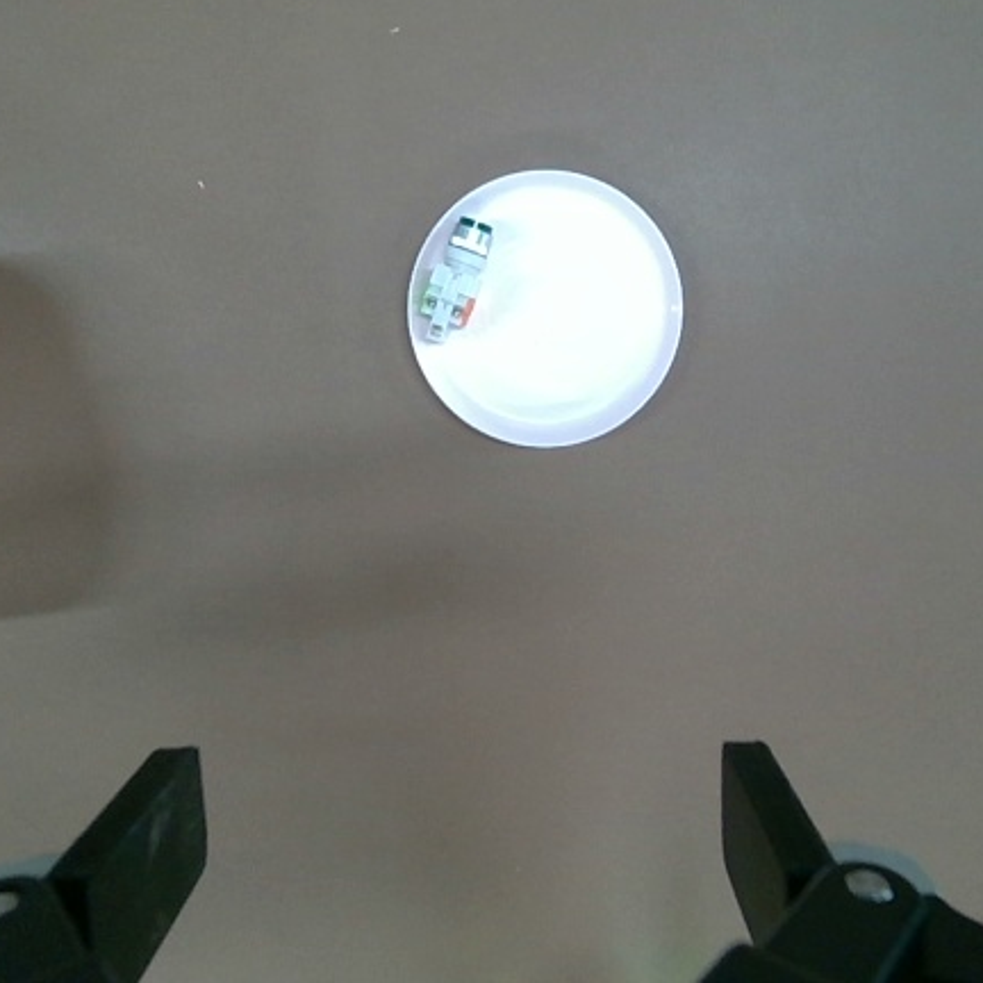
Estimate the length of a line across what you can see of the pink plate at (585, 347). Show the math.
True size ≈ 18.4 cm
Opposite edges: (546, 171), (546, 447)
Size in the image = 447 - 171 = 276 px
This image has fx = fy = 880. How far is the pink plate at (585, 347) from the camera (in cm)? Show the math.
Distance from the camera = focal length · true size / size in the image = 880 · 18.4 / 276 = 58.7 cm
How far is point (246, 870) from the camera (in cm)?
67.3
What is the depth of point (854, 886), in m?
0.104
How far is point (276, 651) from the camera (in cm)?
64.7
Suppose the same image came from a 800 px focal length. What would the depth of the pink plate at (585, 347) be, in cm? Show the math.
Distance from the camera = focal length · true size / size in the image = 800 · 18.4 / 276 = 53.3 cm
